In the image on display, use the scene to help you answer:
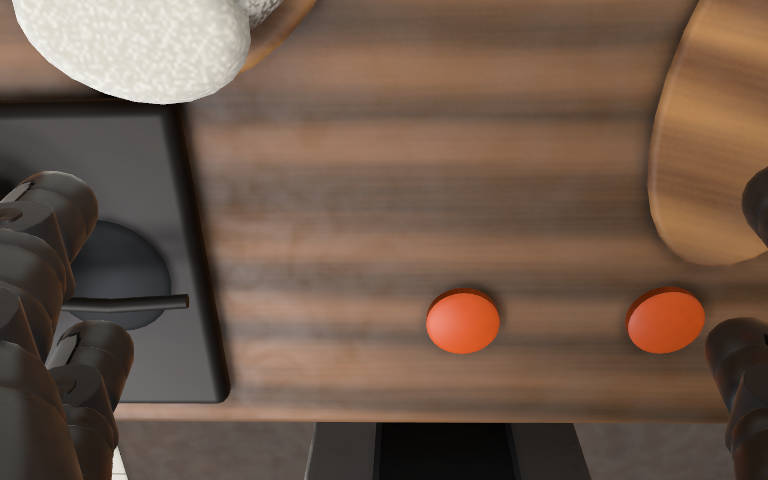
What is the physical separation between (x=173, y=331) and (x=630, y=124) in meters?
0.284

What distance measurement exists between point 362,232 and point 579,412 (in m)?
0.192

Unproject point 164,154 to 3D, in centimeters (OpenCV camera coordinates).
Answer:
(-11.4, -4.4, 31.9)

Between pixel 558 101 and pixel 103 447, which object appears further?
pixel 558 101

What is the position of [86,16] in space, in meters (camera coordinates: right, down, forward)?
(-0.121, -0.091, 0.250)

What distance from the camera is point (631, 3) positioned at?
0.291 metres

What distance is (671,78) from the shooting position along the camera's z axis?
29.9cm

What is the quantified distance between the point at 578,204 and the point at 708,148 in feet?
0.226

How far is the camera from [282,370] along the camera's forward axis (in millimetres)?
399

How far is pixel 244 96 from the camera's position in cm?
31.8

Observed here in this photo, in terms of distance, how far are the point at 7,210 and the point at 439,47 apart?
0.773 ft

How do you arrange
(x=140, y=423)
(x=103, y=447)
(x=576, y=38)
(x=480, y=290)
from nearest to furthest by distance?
(x=103, y=447), (x=576, y=38), (x=480, y=290), (x=140, y=423)

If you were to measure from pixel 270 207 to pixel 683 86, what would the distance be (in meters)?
0.222

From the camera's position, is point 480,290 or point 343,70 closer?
point 343,70

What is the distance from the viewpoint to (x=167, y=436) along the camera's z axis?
1.414 metres

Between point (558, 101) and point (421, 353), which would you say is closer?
point (558, 101)

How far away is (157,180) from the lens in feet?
1.070

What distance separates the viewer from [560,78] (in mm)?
308

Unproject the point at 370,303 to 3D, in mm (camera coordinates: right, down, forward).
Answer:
(-8, 39, 373)

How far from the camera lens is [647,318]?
1.184 feet

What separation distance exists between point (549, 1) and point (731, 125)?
0.366ft

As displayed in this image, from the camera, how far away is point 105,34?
253 mm

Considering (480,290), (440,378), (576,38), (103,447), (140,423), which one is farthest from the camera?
(140,423)
